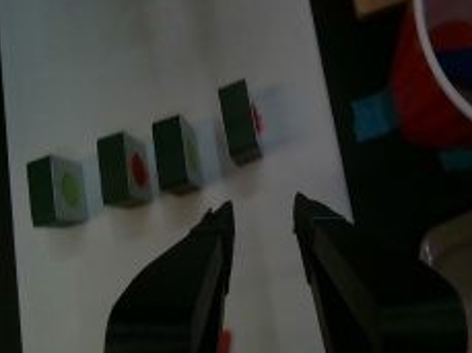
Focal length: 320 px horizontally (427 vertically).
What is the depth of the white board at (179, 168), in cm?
26.1
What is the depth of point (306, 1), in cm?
25.1
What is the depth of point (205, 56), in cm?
25.6
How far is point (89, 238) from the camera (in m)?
0.26
